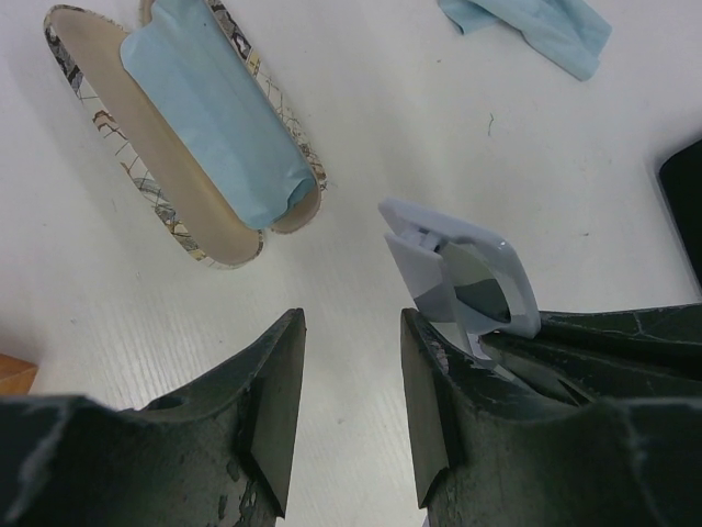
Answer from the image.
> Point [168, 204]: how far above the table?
53 millimeters
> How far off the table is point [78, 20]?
37 millimeters
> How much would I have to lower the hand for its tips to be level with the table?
130 millimeters
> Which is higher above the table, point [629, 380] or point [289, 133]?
point [629, 380]
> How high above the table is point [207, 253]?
51 millimeters
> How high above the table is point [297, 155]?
47 millimeters
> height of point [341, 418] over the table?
0 millimeters
